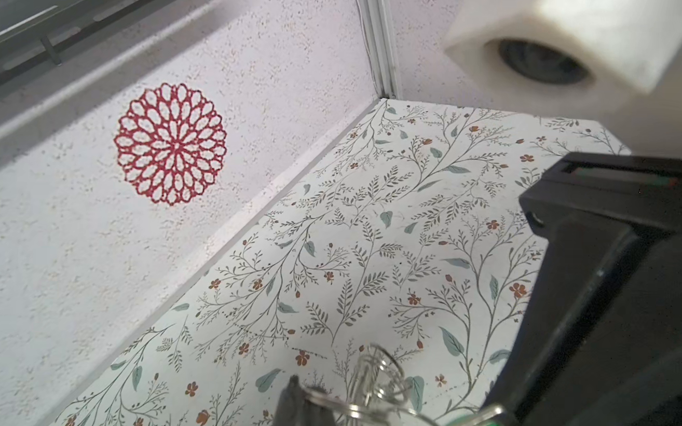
<question>Out of the spot at pixel (x=562, y=174) and the spot at pixel (x=175, y=374), which one is the farther away? Answer in a sentence.</question>
<answer>For the spot at pixel (x=562, y=174) versus the spot at pixel (x=175, y=374), the deeper object is the spot at pixel (x=175, y=374).</answer>
<question>Find the distance between the spot at pixel (x=208, y=418) and the camera. Answer in a sentence.</question>
<answer>Looking through the camera, the spot at pixel (x=208, y=418) is about 37.7 cm away.</answer>
<question>Find which of the spot at pixel (x=656, y=16) and the spot at pixel (x=125, y=294) lies farther from the camera. Answer in a sentence.</question>
<answer>Of the spot at pixel (x=656, y=16) and the spot at pixel (x=125, y=294), the one sitting further away is the spot at pixel (x=125, y=294).</answer>
<question>Less than 4 cm from the camera: is that where the spot at pixel (x=501, y=410) is?</question>
<answer>no</answer>
<question>Tell me how far into the scene the spot at pixel (x=522, y=413) sits, measured from the camera. Answer in a sentence.</question>
<answer>The camera sees the spot at pixel (x=522, y=413) at a depth of 9.6 cm.</answer>
<question>distance the spot at pixel (x=125, y=294) and the spot at pixel (x=175, y=374)
Answer in a sentence.</question>
<answer>The vector from the spot at pixel (x=125, y=294) to the spot at pixel (x=175, y=374) has a length of 16.0 cm.</answer>
